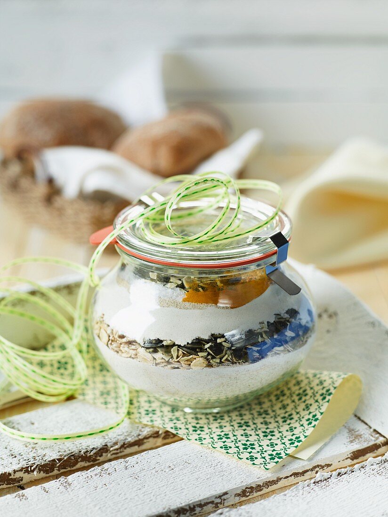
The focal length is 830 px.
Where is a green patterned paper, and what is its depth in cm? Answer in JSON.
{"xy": [262, 418], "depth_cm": 48.8}
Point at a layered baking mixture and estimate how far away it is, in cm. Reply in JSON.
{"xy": [203, 321], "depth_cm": 45.1}
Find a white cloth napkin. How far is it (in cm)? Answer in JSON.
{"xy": [125, 172], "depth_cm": 78.3}
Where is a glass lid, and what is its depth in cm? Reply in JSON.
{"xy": [206, 250], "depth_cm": 45.7}
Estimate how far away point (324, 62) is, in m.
1.102
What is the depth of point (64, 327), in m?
0.576
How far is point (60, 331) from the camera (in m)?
0.558
